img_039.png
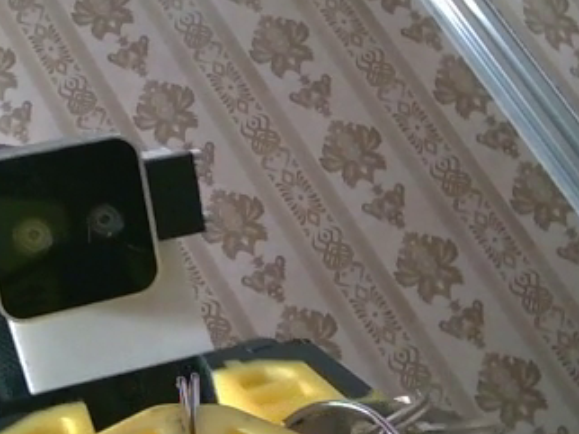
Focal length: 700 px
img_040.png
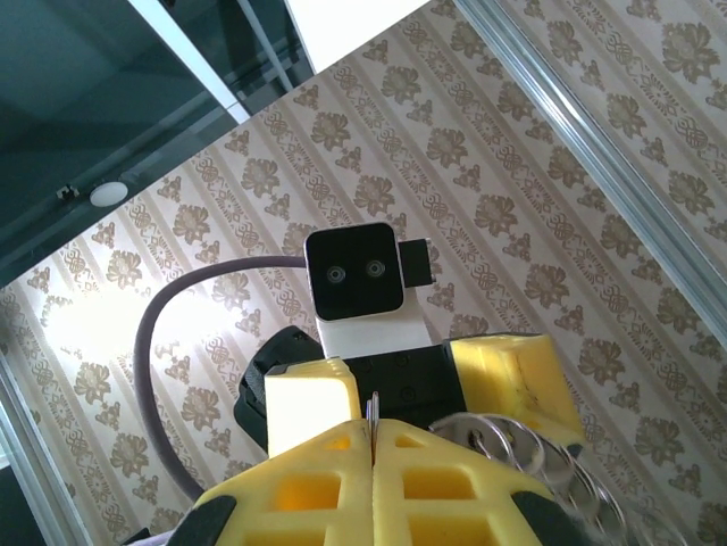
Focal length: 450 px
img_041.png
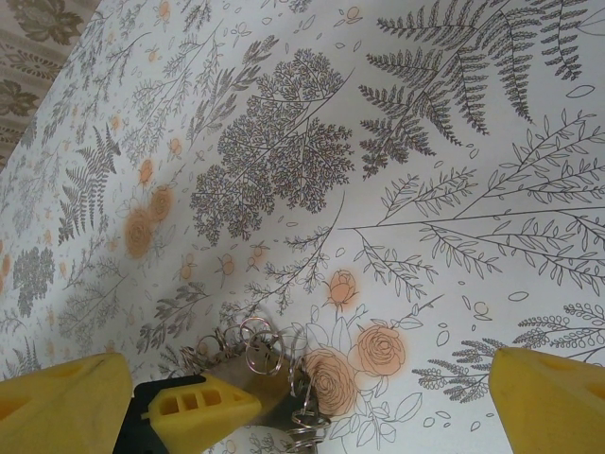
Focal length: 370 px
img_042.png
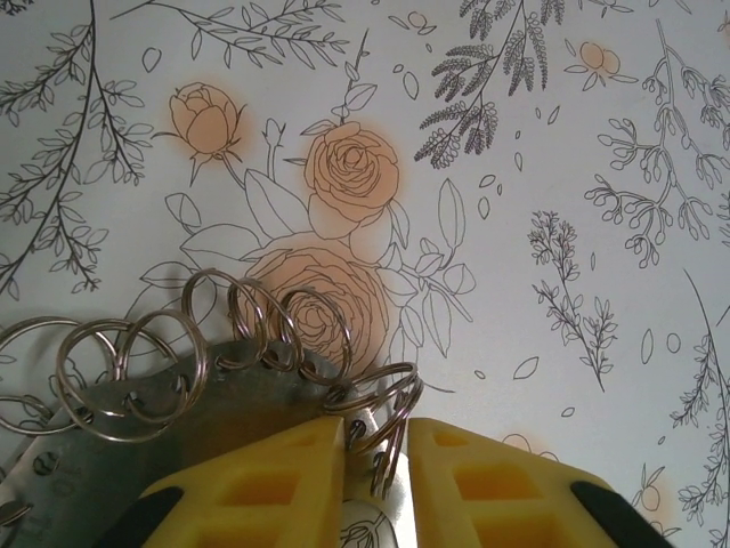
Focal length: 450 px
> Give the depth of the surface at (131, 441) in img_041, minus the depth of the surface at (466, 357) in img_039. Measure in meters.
-0.528 m
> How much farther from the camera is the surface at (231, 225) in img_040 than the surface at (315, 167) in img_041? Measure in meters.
0.516 m
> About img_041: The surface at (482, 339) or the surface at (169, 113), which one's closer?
the surface at (482, 339)
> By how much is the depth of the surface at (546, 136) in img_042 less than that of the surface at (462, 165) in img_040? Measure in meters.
0.575 m
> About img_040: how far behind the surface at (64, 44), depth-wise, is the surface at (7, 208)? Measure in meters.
0.427 m
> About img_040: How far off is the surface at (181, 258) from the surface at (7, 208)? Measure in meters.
3.112 m
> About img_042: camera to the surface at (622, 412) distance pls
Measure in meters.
0.130 m
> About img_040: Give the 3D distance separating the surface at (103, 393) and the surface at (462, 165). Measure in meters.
0.702 m
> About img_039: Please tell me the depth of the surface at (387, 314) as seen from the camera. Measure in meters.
0.712 m
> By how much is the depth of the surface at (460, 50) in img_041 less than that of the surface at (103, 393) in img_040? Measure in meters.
0.551 m
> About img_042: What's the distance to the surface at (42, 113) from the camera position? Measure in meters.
0.101 m
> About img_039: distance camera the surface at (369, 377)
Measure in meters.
0.701 m
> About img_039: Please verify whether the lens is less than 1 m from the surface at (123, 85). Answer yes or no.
yes
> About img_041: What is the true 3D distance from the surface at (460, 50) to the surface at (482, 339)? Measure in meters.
0.140 m
